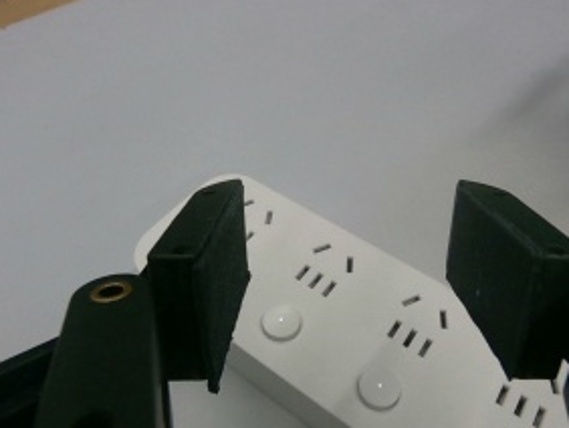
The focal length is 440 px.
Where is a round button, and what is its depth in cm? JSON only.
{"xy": [380, 386], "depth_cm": 15.0}
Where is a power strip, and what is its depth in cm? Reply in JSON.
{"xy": [358, 342], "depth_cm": 16.1}
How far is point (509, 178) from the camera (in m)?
0.26
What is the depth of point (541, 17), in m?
0.37
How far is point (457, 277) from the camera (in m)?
0.11
